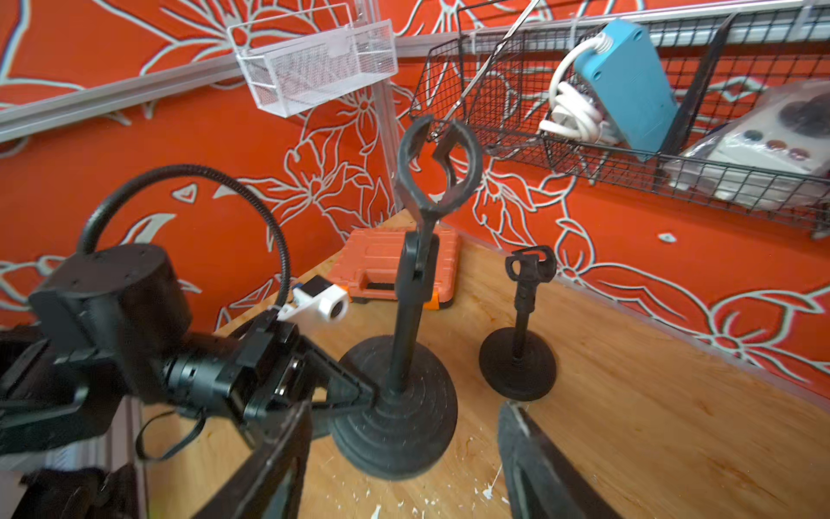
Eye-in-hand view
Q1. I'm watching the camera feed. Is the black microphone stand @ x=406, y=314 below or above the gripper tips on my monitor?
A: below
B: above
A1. B

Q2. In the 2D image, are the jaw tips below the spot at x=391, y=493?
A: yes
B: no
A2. B

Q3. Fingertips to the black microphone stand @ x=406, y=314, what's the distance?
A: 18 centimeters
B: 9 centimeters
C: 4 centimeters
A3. B

